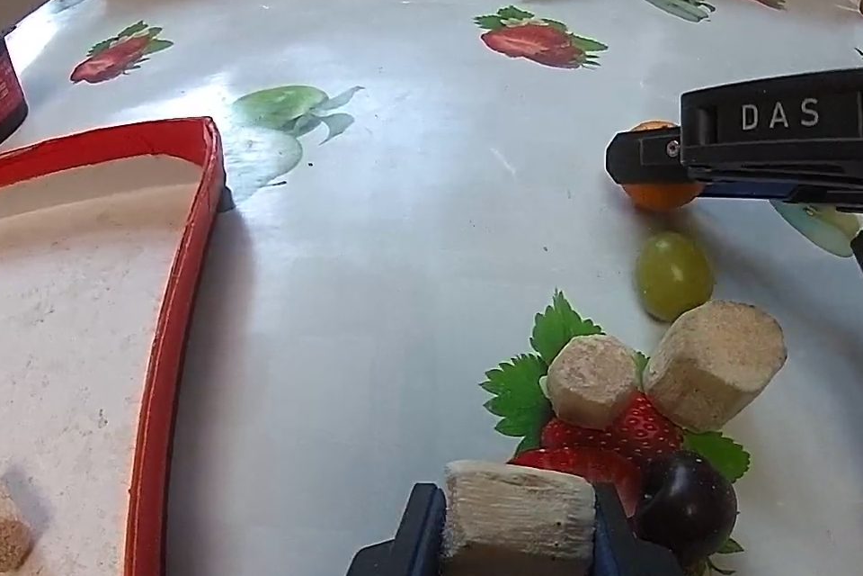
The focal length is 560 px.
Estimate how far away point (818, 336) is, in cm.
19.1
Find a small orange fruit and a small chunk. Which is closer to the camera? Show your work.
Small orange fruit: pixel (656, 198), depth ≈ 19.9 cm
Small chunk: pixel (591, 381), depth ≈ 14.3 cm
Depths: 14.3 < 19.9
Closer: small chunk
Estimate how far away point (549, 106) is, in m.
0.246
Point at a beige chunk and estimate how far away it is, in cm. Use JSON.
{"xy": [716, 356], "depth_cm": 14.2}
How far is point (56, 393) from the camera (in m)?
0.129
